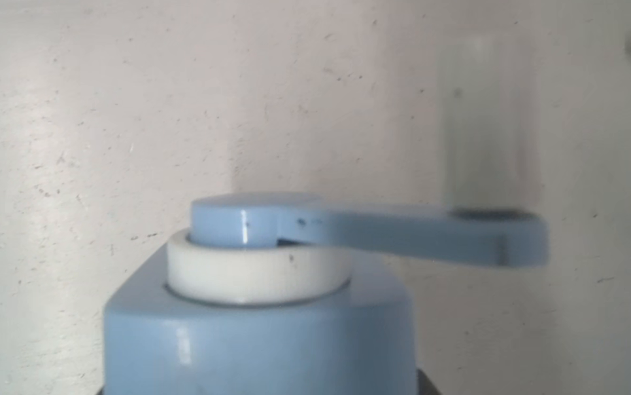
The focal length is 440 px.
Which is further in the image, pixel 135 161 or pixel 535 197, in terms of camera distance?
pixel 535 197

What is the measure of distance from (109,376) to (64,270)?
0.123 metres

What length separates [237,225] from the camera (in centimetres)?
7.0

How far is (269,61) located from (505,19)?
0.116 metres

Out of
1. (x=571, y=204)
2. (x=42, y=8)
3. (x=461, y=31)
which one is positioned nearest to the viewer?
(x=42, y=8)

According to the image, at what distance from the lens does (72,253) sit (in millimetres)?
170

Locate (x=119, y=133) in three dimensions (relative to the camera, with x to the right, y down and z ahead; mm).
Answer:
(-82, -25, 171)

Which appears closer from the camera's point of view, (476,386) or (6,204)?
(6,204)

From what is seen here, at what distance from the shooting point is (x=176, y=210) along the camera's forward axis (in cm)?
18.2

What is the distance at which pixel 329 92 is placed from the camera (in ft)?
0.655

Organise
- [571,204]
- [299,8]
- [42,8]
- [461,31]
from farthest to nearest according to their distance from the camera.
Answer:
[571,204], [461,31], [299,8], [42,8]

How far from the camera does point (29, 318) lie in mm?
168

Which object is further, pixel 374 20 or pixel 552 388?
pixel 552 388

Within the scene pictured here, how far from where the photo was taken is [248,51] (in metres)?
0.186

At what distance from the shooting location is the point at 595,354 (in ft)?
0.835

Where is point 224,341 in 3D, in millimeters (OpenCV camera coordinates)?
(-13, 19, 64)

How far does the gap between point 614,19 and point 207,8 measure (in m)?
0.199

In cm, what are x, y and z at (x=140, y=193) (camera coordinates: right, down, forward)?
(-7.4, -0.1, 17.7)

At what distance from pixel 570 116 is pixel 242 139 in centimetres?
15.9

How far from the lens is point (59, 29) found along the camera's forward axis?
0.159 m

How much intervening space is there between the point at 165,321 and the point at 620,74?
0.257 metres

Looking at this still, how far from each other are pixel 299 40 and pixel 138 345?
15.5 cm

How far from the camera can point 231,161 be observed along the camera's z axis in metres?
0.188
